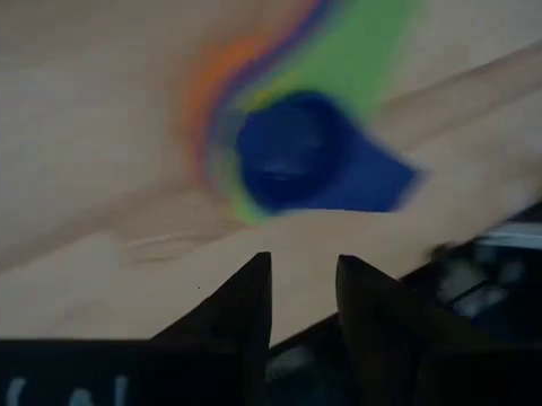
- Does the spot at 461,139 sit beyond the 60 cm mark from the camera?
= No.
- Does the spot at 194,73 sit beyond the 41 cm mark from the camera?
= No.
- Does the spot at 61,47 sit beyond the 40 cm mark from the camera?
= No.
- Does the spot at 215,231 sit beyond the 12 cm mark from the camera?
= Yes.
